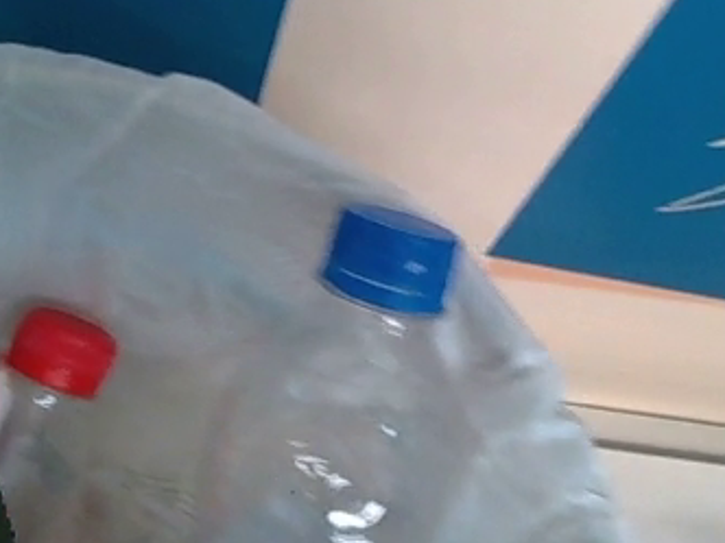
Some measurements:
Q1. Do you know how far the fingertips are from the blue cap at <391, 258>? Tell me briefly.
A1. 10.0 centimetres, roughly.

